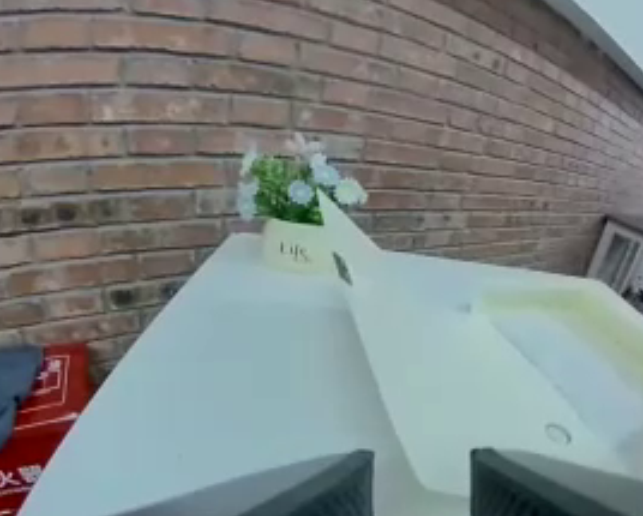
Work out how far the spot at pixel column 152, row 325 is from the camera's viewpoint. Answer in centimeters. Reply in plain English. I'd say 41.6 centimeters.
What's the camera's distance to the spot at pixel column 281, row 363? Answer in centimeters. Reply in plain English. That's 37.7 centimeters.
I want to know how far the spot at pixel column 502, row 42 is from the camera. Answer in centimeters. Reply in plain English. Looks like 85.4 centimeters.
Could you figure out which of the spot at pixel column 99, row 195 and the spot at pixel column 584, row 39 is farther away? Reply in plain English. The spot at pixel column 584, row 39 is farther.
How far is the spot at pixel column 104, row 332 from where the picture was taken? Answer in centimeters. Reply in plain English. Close to 72.8 centimeters.
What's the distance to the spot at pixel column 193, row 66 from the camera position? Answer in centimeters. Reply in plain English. I'd estimate 61.7 centimeters.
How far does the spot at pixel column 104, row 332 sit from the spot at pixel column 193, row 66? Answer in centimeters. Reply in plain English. 54.2 centimeters or so.
